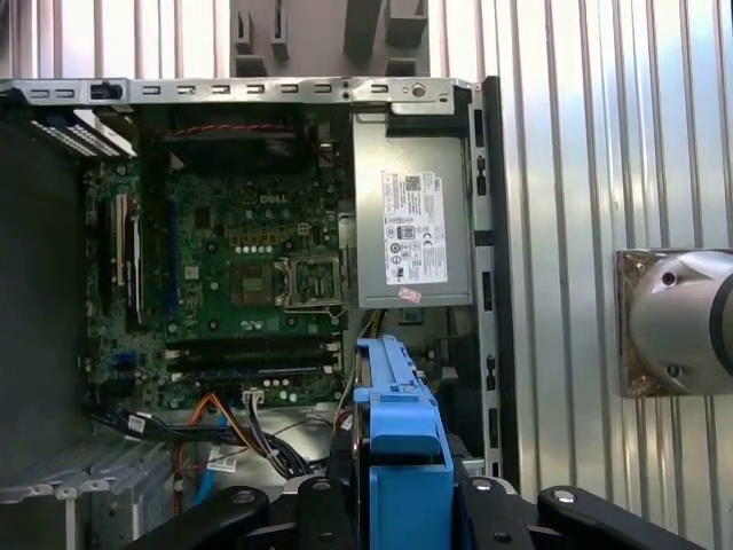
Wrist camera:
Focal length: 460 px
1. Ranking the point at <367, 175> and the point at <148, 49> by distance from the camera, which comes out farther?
point at <148, 49>
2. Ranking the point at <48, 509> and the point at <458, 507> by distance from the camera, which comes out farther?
point at <48, 509>
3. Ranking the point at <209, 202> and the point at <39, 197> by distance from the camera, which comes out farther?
point at <209, 202>
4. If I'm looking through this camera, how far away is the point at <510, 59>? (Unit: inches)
19.3
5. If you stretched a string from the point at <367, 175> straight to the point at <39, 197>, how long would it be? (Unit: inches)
10.5
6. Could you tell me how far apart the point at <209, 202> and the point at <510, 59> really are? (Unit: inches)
14.0
